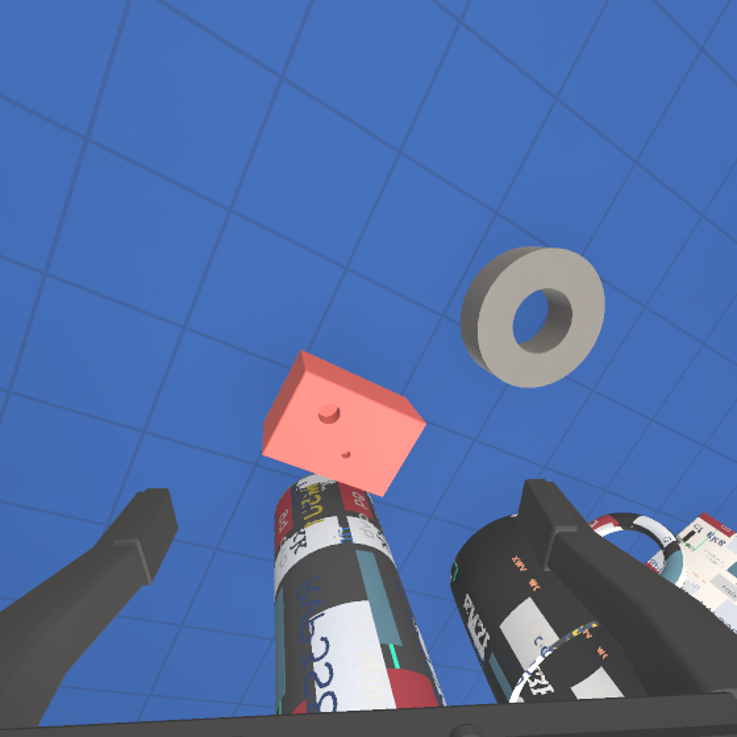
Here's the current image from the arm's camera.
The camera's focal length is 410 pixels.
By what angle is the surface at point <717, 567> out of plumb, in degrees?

0

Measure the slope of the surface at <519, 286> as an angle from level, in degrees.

0

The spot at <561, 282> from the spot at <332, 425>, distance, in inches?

4.9

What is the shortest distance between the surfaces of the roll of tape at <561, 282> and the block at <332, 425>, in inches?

1.6

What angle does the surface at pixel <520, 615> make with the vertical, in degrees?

1

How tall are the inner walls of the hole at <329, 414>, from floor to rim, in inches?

0.3

